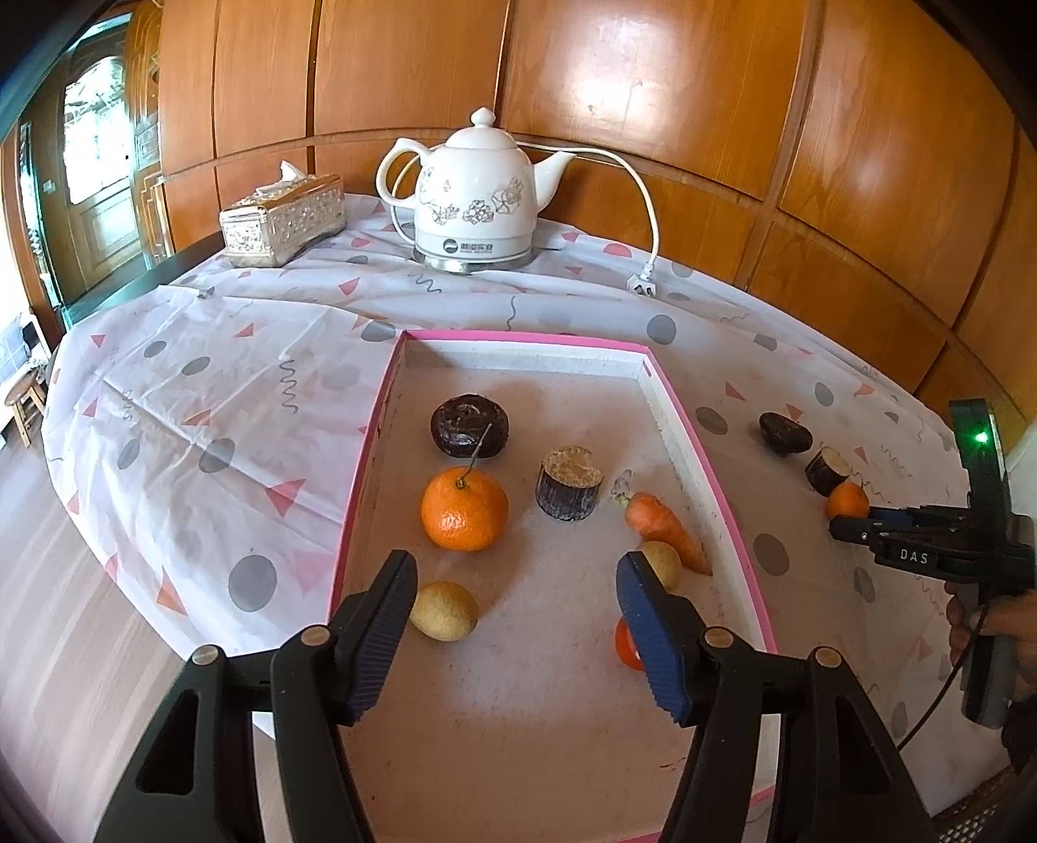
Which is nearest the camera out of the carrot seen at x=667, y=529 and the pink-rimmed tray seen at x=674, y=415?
the carrot

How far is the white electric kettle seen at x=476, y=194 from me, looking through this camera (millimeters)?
359 millimeters

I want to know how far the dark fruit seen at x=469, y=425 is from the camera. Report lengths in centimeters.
21.7 centimeters

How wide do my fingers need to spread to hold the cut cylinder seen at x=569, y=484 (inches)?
1.2 inches

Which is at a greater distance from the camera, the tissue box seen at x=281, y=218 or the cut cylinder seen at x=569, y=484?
the tissue box

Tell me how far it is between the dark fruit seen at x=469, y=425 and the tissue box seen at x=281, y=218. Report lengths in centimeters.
44.3 centimeters

